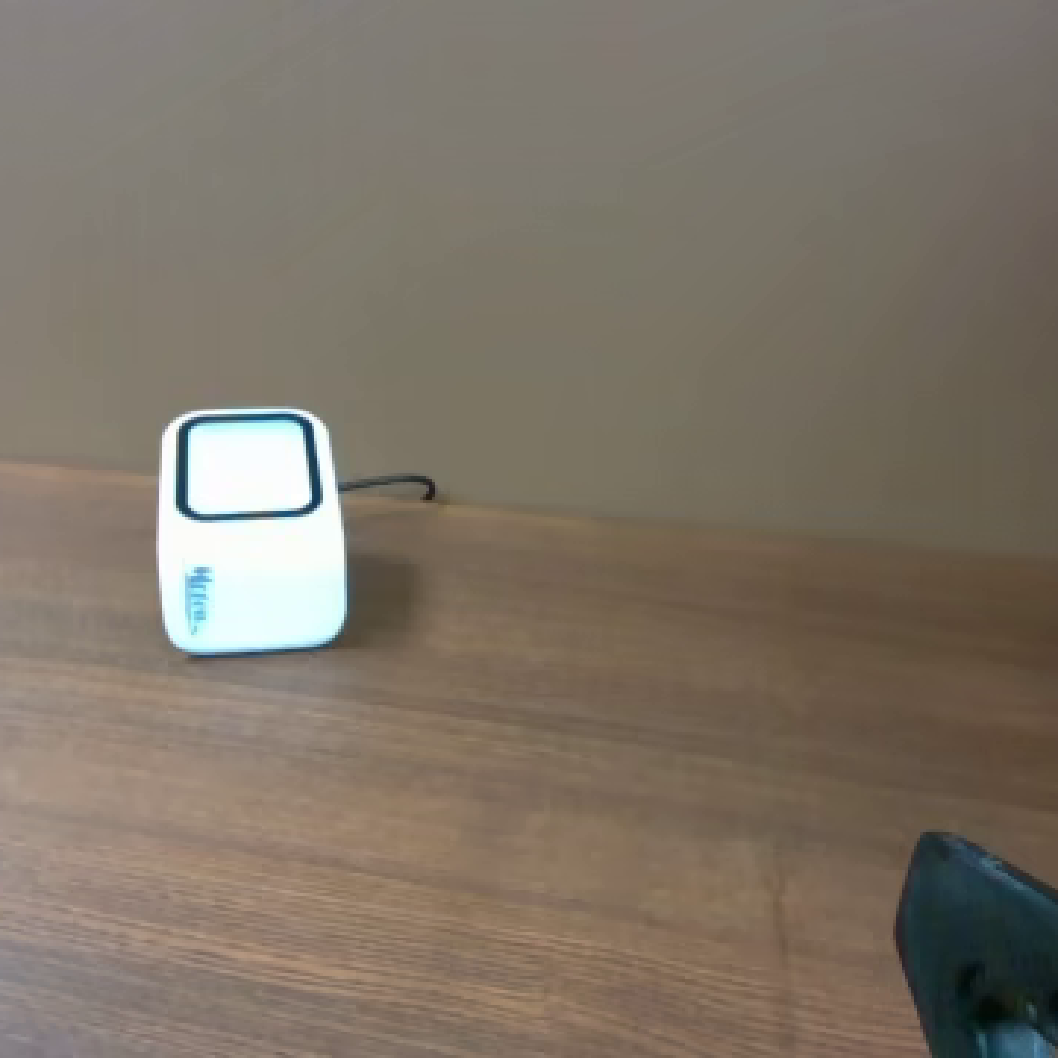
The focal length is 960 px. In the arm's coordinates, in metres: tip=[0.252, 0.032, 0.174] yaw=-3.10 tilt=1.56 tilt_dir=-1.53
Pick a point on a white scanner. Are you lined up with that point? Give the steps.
White scanner: at (251, 527)
Going straight down, the gripper lands: below the picture
Error right in the picture ≈ -0.087 m
Error up in the picture ≈ 0.345 m
Picture right, in the arm's axes = (cos(yaw), sin(yaw)) = (cos(-3.10), sin(-3.10)) = (-0.999, -0.042)
Picture up, in the arm's axes = (-sin(yaw), cos(yaw)) = (0.042, -0.999)
Move = error right · picture right + error up · picture up = -0.087 · (-0.999, -0.042) + 0.345 · (0.042, -0.999) = (0.101, -0.341) m
Target = tip + move = (0.252, 0.032) + (0.101, -0.341) = (0.353, -0.309) m
Length of the move = √(0.101² + (-0.341)²) = 0.356 m
Lined up (within 0.02 m)? 0.356 ≥ 0.02, so no
